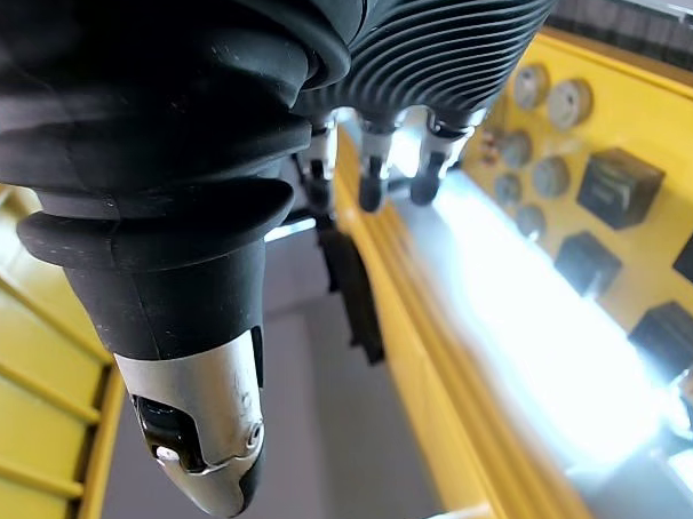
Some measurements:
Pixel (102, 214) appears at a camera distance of 0.05m.
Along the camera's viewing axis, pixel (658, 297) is 0.60m out.
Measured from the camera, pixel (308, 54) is 0.06m away.
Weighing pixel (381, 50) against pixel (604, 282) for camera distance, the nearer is pixel (381, 50).
